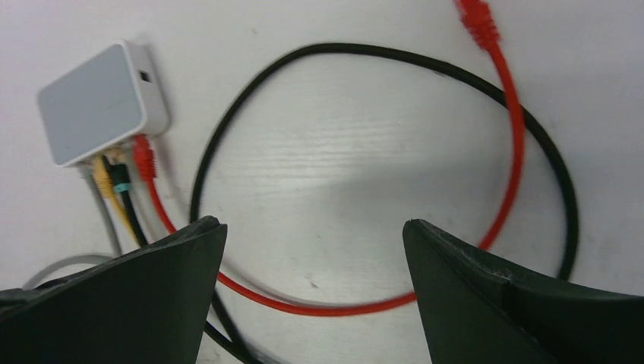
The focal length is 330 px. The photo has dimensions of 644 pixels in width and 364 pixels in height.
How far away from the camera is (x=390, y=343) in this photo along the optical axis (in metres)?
0.226

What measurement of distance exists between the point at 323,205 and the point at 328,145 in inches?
1.63

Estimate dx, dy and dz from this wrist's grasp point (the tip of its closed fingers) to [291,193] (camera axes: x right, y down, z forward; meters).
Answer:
(-0.017, -0.010, 0.086)

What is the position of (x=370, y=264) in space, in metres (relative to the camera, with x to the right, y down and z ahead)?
(0.034, 0.056, 0.224)

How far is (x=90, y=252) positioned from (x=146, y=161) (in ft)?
0.407

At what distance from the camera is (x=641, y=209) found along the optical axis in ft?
0.581

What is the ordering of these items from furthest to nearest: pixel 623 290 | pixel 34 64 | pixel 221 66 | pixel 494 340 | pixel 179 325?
pixel 34 64
pixel 221 66
pixel 623 290
pixel 179 325
pixel 494 340

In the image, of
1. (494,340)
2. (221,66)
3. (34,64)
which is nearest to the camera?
(494,340)

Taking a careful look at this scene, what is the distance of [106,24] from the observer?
0.264m

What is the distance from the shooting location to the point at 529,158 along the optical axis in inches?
7.46

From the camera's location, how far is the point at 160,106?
0.250m

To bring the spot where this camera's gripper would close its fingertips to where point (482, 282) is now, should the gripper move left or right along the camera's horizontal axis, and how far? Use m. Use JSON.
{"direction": "right", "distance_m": 0.042}

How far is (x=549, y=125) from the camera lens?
0.185 meters

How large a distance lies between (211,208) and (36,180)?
0.626 ft

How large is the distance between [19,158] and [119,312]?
13.55 inches

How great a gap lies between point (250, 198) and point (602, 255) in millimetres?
222

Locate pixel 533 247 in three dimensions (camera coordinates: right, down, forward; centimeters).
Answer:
(12.7, 3.9, 19.4)

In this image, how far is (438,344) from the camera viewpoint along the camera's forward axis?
10.7 cm

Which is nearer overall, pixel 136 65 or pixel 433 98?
pixel 433 98

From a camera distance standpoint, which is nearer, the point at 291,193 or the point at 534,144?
the point at 534,144

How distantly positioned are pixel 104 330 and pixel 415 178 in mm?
180

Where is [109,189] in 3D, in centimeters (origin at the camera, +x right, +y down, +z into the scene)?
(-16.5, 0.6, 25.8)

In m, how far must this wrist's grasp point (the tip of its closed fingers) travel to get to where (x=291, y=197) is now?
0.088

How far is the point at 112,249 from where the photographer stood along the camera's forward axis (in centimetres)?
28.9

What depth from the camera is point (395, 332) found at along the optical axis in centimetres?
22.5

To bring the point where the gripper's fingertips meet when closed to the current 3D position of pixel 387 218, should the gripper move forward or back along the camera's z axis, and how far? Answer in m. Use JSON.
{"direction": "forward", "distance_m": 0.068}
